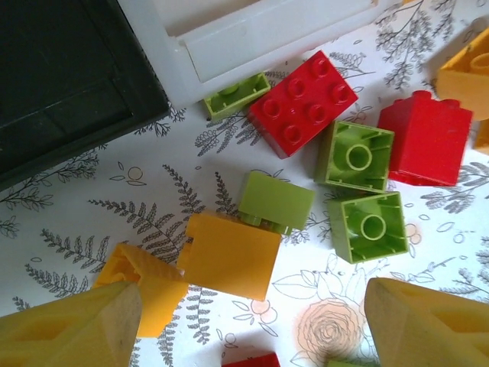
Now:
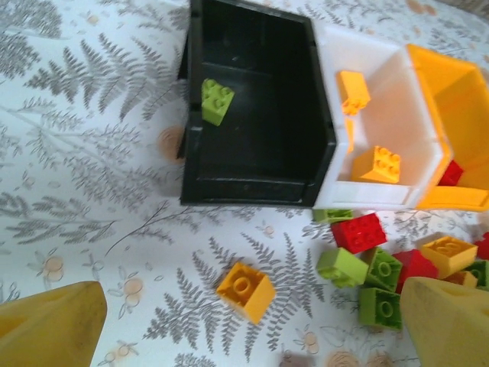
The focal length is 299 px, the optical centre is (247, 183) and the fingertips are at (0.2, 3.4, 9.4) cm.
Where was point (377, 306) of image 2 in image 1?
[356, 228]
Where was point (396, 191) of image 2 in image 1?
out of view
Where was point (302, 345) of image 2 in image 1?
[249, 319]
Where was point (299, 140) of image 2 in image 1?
out of view
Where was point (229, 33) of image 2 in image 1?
out of view
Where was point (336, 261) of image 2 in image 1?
[242, 202]
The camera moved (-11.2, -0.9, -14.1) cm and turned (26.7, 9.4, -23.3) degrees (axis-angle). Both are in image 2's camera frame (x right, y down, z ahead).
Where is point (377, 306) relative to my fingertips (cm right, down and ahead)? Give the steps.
In image 1: (356, 228)
Lens distortion: small
With the camera's turn undone = (356, 228) rotated by (-26.7, -9.4, 23.3) degrees = (259, 426)
Parallax in y = 426 - 306 = 120 px
Pixels from centre = 426 - 183 = 243 px
Depth = (focal length * move down - pixels from centre * move ahead) / parallax = (299 * (-0.9) - 243 * (-14.1)) / 120 = (-269.1 - (-3426.3)) / 120 = 3157.2 / 120 = 26.3 cm
Right of the camera: about 11.6 cm
Down from the camera: about 10.9 cm
Offset = (right, down, depth) - fingertips = (11.6, 10.9, 26.3) - (0.2, 3.4, 9.4) = (11.4, 7.5, 16.9) cm
Between the fingers? no
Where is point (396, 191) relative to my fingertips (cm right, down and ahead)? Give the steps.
In image 1: out of view, so can't triangulate
Depth by eye: about 29.6 cm
Right of the camera = (x - centre x) * depth / focal length = (396 - 247) * 29.6 / 299 = 14.8 cm
Down from the camera = (y - centre y) * depth / focal length = (191 - 183) * 29.6 / 299 = 0.8 cm
Offset = (right, down, depth) - fingertips = (14.8, 0.8, 29.6) - (0.2, 3.4, 9.4) = (14.6, -2.6, 20.2) cm
Between the fingers? no
